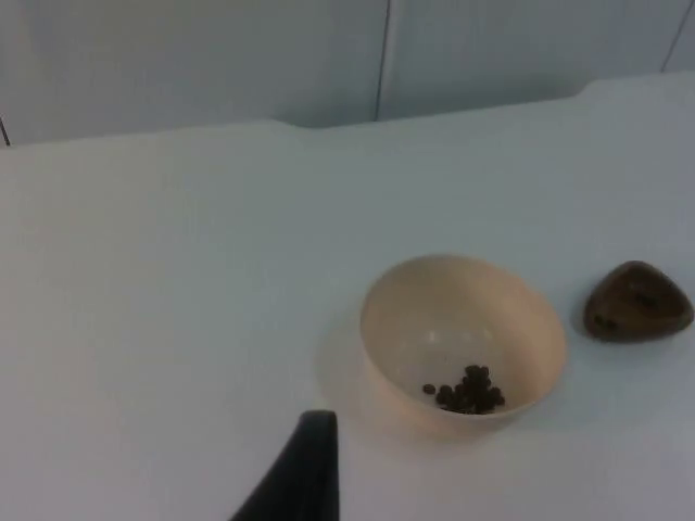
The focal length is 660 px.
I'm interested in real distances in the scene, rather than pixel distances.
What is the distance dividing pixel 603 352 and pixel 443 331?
5.28 inches

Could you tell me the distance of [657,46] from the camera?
2.799 feet

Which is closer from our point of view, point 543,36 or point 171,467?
point 171,467

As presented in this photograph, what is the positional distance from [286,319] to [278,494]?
465mm

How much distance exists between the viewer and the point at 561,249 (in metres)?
0.64

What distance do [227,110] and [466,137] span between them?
0.27m

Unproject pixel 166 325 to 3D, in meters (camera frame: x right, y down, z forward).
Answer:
(-0.149, 0.042, 0.537)

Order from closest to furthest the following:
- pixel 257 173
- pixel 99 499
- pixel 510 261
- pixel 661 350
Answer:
pixel 99 499, pixel 661 350, pixel 510 261, pixel 257 173

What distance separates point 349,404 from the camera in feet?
1.64

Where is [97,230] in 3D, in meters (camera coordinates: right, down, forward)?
(-0.230, -0.038, 0.607)

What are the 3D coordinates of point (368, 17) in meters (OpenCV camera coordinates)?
(0.017, -0.262, 0.690)

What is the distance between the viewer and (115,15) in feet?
1.99

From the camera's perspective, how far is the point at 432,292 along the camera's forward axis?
0.53m

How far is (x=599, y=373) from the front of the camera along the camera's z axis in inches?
21.10

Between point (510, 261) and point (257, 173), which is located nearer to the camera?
point (510, 261)

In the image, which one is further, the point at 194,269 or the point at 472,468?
the point at 194,269

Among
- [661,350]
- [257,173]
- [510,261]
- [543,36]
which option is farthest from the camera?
[543,36]

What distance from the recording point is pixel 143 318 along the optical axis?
0.54 m

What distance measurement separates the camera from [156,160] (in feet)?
2.25

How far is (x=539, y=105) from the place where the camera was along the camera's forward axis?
81.5 cm

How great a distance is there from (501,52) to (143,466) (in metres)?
0.60

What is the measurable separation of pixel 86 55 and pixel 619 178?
55.4 centimetres

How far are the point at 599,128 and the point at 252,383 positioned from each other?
52.8 centimetres
